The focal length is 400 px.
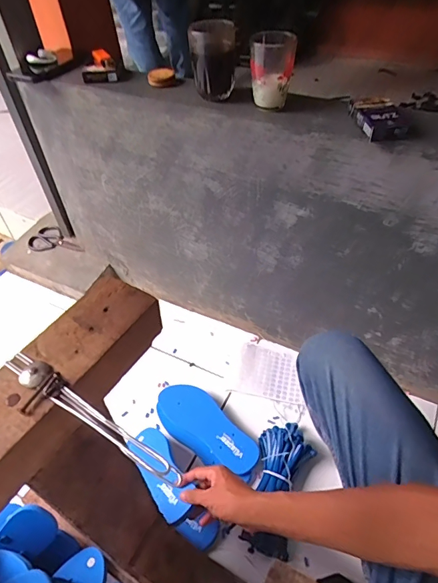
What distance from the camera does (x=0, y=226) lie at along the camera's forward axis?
148.4cm

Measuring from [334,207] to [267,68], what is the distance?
0.227 metres

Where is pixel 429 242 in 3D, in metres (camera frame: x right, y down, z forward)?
(0.312, -0.073, 0.594)

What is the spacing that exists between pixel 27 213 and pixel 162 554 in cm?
117.4

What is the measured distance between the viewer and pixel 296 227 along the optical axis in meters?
0.699

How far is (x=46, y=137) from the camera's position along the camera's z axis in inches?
33.33

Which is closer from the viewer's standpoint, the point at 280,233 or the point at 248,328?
the point at 280,233

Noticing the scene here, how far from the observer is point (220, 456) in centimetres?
76.0

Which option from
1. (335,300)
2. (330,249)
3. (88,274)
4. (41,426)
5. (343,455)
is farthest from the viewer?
(88,274)

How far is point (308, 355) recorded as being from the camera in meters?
0.580

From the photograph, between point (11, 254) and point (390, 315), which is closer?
point (390, 315)

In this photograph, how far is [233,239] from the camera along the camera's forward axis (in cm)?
79.8

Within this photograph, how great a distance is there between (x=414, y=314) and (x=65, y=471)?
24.52 inches

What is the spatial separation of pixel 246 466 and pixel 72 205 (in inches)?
27.90

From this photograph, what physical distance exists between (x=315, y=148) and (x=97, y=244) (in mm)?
650

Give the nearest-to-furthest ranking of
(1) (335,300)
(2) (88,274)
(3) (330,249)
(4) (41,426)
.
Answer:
(4) (41,426)
(3) (330,249)
(1) (335,300)
(2) (88,274)

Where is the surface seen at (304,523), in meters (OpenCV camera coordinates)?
(0.102, 0.276, 0.477)

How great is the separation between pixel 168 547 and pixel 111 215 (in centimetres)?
68.7

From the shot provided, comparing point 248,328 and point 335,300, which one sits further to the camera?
point 248,328

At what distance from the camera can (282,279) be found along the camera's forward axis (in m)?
0.796

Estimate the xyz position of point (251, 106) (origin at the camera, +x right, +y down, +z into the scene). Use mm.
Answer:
(50, -286, 617)

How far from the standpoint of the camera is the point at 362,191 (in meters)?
0.594

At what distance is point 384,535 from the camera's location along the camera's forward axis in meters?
0.414
